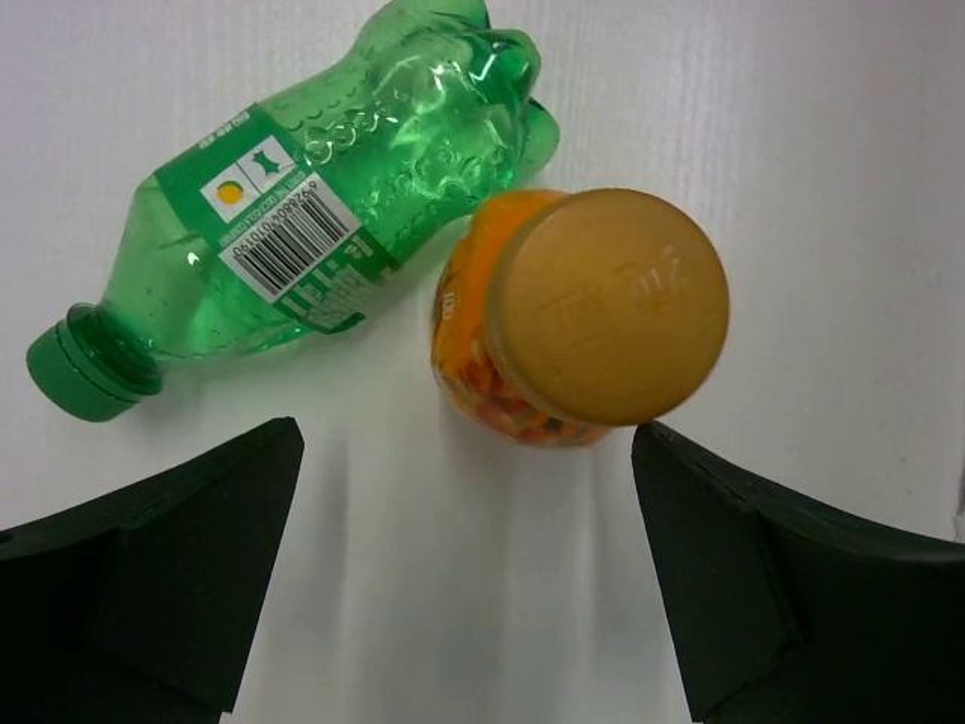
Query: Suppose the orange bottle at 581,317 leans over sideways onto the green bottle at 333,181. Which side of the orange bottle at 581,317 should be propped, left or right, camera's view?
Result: left
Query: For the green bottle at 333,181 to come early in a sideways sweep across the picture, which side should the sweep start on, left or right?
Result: left
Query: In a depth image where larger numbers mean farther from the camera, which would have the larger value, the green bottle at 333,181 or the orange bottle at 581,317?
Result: the green bottle
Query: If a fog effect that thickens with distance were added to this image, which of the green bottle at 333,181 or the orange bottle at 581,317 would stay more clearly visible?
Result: the orange bottle
